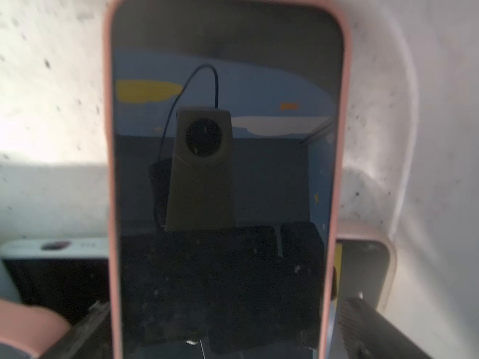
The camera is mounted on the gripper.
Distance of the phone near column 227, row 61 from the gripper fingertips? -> 0.087 metres.
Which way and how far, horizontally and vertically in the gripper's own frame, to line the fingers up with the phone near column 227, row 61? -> 0.005 metres left, 0.086 metres up.
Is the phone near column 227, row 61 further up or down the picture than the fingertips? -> Up.
